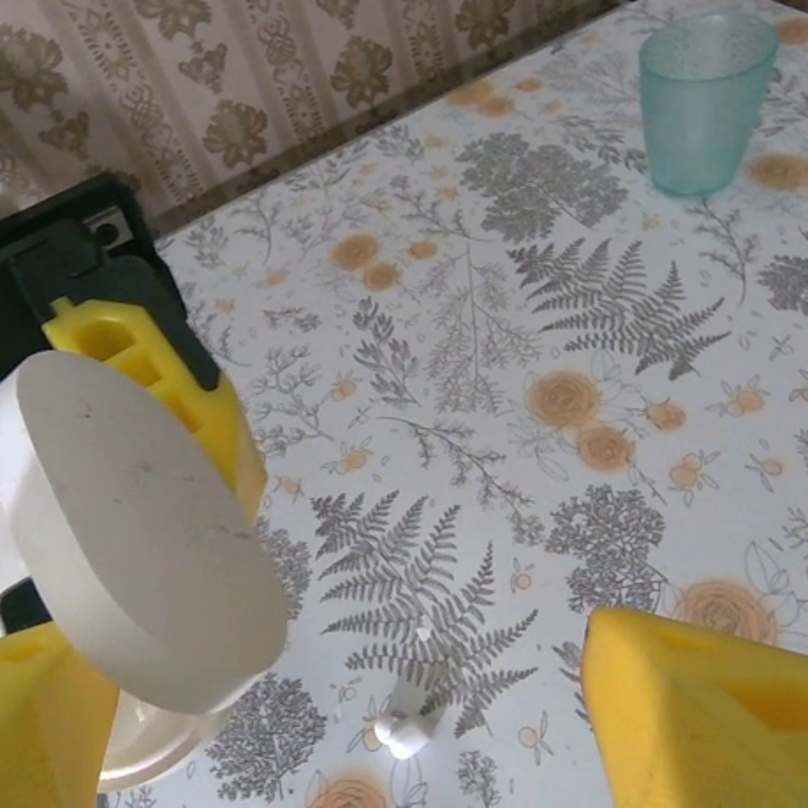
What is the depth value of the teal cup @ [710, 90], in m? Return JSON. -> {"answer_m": 0.403}
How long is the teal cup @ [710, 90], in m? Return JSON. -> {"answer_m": 0.111}
